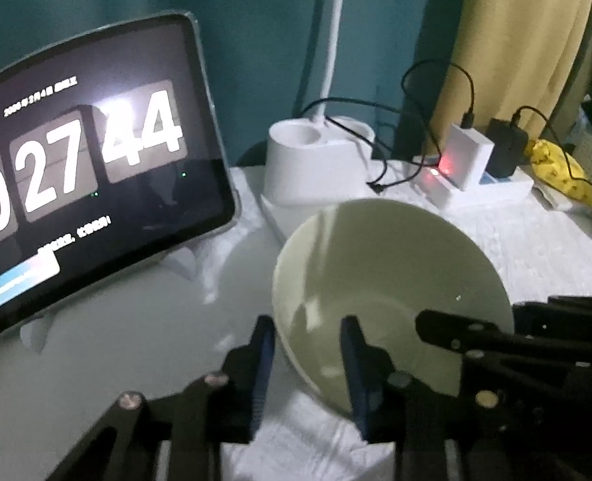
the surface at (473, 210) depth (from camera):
27.6 centimetres.
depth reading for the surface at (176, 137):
18.2 centimetres.
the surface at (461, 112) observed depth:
27.2 centimetres.
